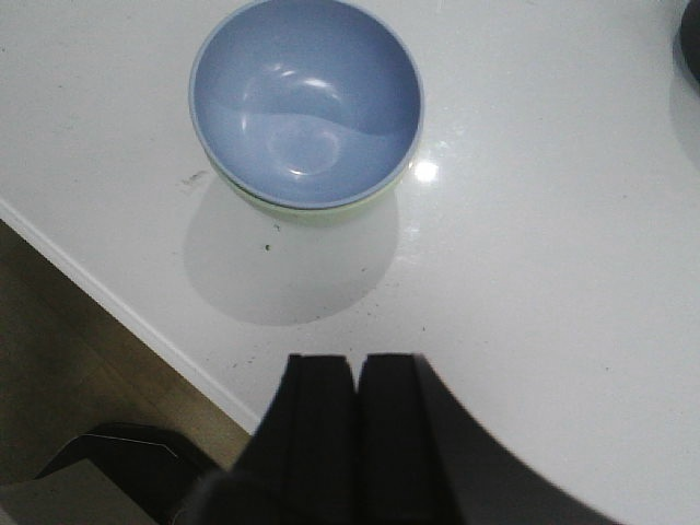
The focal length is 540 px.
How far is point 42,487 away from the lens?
2.337ft

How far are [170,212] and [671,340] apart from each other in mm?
328

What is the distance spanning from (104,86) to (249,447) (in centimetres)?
38.9

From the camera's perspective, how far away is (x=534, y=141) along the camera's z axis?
38.9cm

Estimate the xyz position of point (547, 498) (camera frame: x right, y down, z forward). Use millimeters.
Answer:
(27, 34, 74)

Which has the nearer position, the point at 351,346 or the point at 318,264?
the point at 351,346

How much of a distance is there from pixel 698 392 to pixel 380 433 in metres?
0.307

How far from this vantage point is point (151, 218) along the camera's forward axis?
0.362 meters

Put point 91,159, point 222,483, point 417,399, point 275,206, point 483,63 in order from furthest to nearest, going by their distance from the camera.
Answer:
1. point 483,63
2. point 91,159
3. point 275,206
4. point 417,399
5. point 222,483

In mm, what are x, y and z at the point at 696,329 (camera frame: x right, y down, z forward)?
(214, 49, 333)

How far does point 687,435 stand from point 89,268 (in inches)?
14.66

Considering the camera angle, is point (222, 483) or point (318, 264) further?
point (318, 264)

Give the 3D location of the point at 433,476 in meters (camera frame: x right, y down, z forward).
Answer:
(0.013, 0.035, 0.083)

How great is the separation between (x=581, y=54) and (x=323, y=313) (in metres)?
0.288

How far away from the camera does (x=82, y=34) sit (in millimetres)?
425

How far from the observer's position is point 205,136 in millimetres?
303

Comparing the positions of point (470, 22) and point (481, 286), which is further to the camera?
point (470, 22)

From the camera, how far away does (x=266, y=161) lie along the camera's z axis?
1.164 ft

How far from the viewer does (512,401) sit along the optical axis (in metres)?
0.315

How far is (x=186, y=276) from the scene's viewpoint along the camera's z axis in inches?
13.59

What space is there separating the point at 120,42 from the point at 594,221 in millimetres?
374

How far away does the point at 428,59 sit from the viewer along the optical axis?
1.377 feet

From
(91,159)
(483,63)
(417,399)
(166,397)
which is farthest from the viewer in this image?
(166,397)
